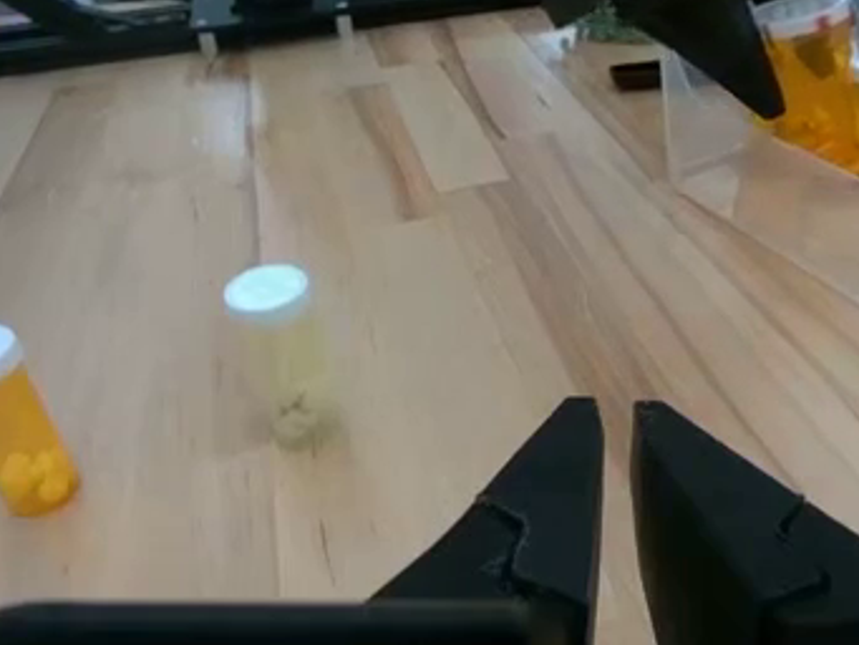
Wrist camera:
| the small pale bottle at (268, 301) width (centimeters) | 2.8 |
